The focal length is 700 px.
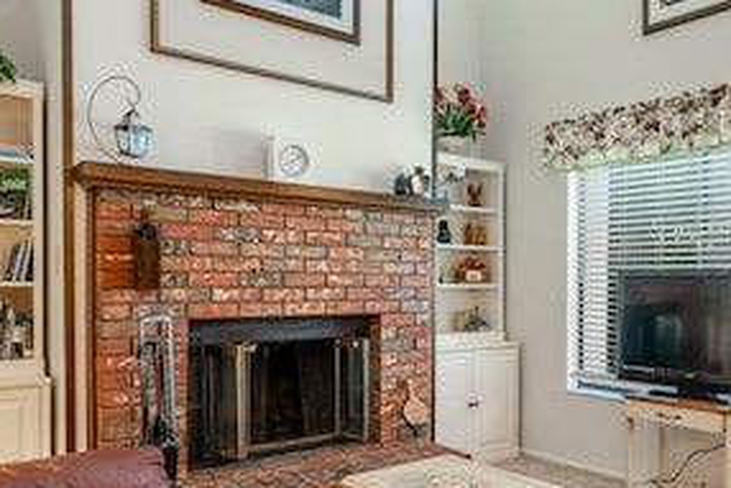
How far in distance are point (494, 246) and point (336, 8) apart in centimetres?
176

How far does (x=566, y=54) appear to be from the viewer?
4.33m

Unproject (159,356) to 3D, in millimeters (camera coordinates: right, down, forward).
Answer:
(-858, 504, 3278)

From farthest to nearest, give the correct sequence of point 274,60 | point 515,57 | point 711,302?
1. point 515,57
2. point 274,60
3. point 711,302

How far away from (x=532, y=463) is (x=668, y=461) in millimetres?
954

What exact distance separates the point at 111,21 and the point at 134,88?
28 cm

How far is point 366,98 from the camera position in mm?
3995

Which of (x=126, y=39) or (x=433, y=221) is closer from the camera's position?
(x=126, y=39)

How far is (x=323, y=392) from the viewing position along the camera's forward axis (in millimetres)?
3856

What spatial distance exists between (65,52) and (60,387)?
1402 mm

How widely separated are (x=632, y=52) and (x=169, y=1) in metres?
2.40

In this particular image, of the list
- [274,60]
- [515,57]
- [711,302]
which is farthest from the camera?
[515,57]

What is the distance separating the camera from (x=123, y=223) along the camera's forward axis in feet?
10.6

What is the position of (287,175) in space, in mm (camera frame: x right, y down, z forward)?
(-348, -329, 3671)

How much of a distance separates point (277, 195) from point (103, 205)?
727 mm

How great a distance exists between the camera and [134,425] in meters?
3.21

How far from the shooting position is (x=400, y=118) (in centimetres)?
408

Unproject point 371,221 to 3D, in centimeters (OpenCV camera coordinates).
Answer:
(6, -11, 383)

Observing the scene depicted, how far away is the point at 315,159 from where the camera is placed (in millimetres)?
3810

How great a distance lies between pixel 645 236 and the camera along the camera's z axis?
3830 mm

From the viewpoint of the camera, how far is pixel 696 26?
3.55 m

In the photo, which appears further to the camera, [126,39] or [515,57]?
[515,57]
